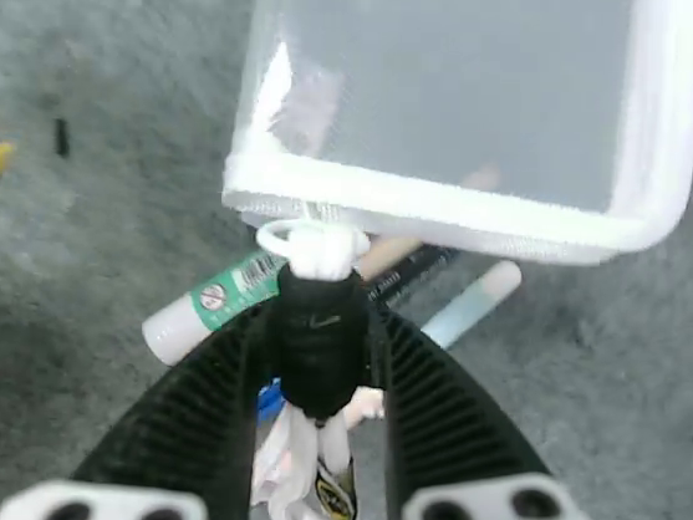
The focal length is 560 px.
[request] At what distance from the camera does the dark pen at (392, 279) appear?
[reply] 8.2 inches
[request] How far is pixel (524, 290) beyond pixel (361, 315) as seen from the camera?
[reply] 3.8 inches
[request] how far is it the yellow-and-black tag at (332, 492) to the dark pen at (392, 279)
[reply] 3.5 inches
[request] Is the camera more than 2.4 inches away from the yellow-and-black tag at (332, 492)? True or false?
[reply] true
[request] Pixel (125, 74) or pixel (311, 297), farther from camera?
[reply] pixel (125, 74)
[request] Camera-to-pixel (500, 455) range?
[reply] 3.4 inches
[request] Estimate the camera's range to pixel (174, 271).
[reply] 8.2 inches
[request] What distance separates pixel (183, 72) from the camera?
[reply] 7.8 inches
